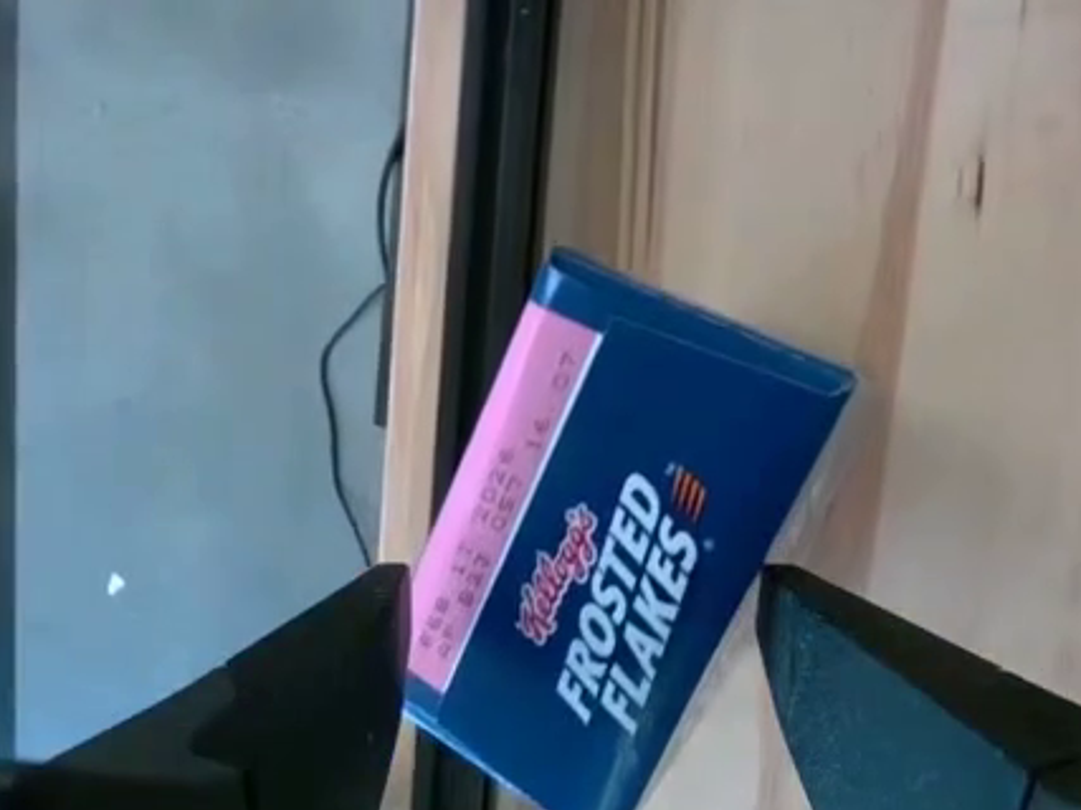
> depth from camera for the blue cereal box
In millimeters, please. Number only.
108
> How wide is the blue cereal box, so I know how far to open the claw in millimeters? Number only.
43
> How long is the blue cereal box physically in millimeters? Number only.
70
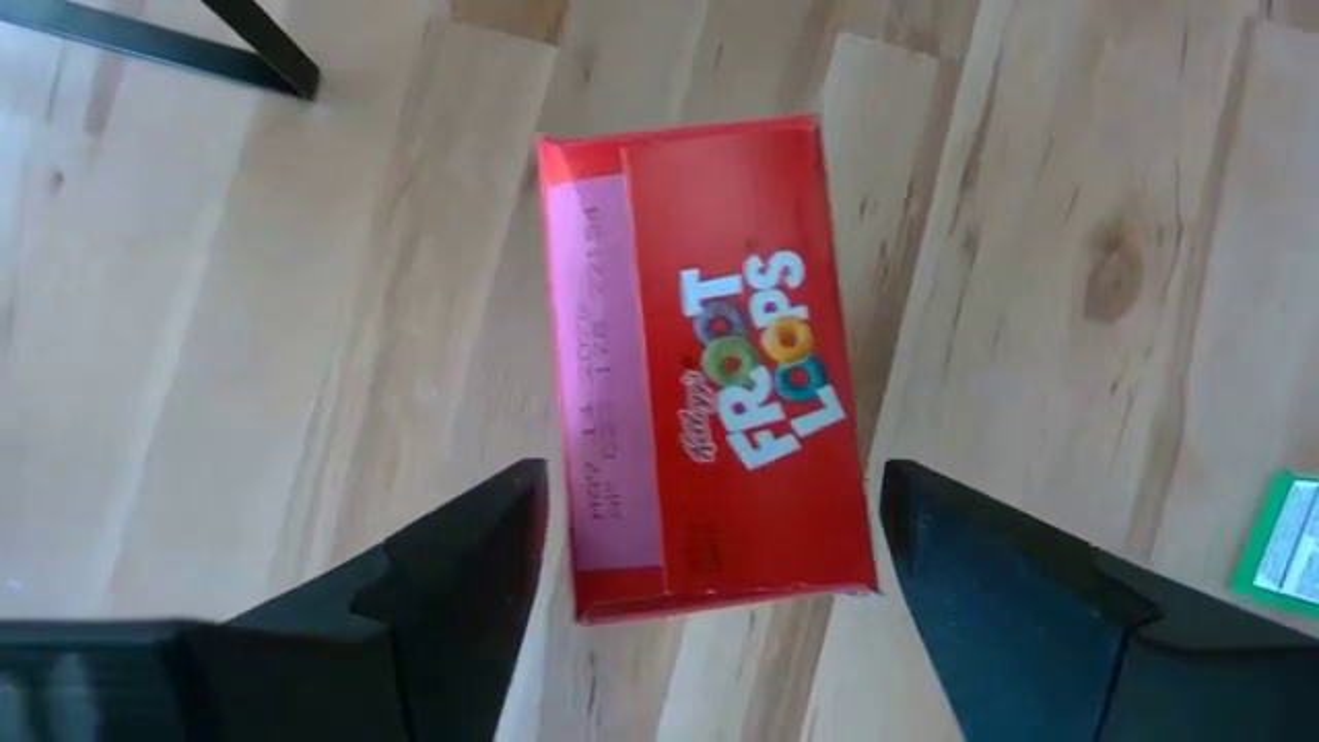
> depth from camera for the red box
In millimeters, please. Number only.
93
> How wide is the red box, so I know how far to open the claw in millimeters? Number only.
41
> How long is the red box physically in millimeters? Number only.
68
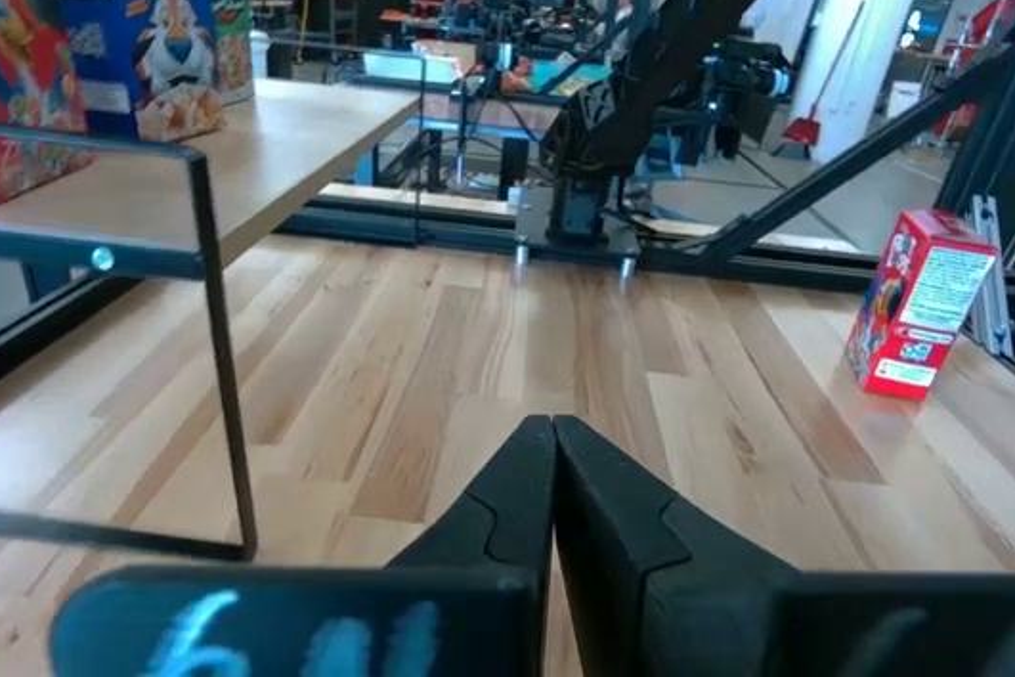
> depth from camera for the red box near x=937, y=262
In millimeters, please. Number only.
407
